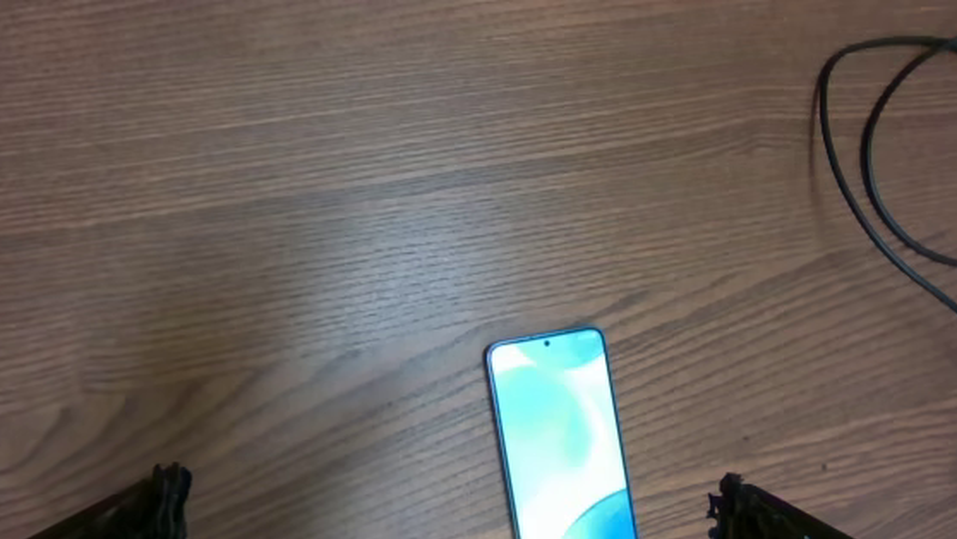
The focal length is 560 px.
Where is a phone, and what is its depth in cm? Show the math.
Position in the image: (563, 457)
Edges: (506, 477), (623, 458)
Apparent size = sqrt((623 - 506)^2 + (477 - 458)^2) = 119 px
True size ≈ 7.2 cm
Depth = focal length * true size / apparent size = 560 * 7.2 / 119 = 33.9 cm
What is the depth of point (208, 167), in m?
0.295
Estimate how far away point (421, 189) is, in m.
0.321
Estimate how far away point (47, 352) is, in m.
0.274
